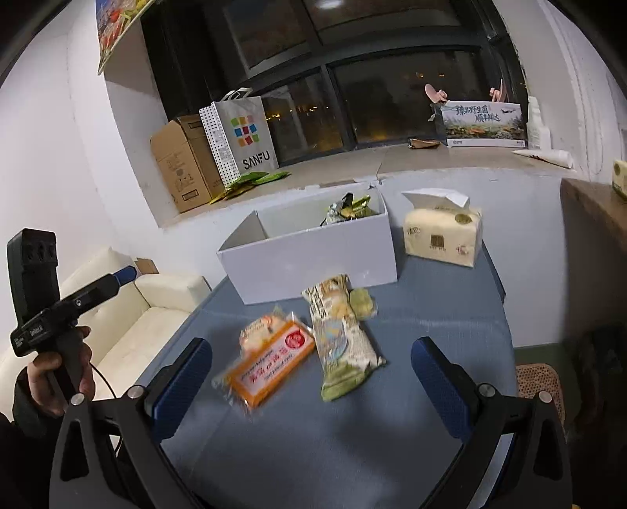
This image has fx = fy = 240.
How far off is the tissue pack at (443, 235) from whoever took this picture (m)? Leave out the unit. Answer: 0.341
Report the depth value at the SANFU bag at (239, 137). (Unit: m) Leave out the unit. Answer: 0.873
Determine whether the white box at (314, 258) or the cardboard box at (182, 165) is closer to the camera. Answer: white box
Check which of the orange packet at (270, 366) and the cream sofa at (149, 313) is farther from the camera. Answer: cream sofa
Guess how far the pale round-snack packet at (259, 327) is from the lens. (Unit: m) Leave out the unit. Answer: 0.349
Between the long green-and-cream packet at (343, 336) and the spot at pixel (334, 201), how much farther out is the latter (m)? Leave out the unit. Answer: 0.245
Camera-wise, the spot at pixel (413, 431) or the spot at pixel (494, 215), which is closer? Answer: spot at pixel (413, 431)
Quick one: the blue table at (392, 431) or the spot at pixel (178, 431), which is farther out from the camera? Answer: spot at pixel (178, 431)
